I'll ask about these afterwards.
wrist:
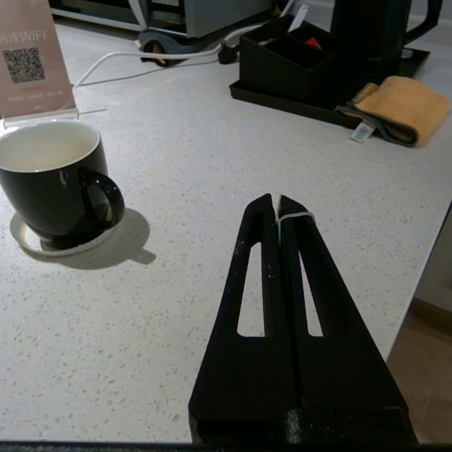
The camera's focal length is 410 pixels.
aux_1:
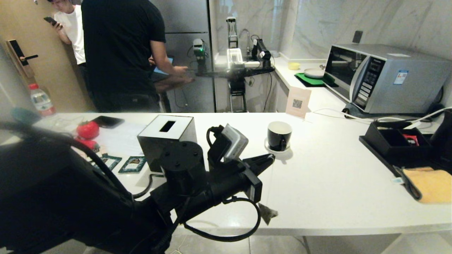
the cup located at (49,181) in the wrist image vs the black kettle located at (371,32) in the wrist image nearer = The cup.
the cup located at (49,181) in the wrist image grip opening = 8 centimeters.
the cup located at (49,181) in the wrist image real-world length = 12 centimeters.
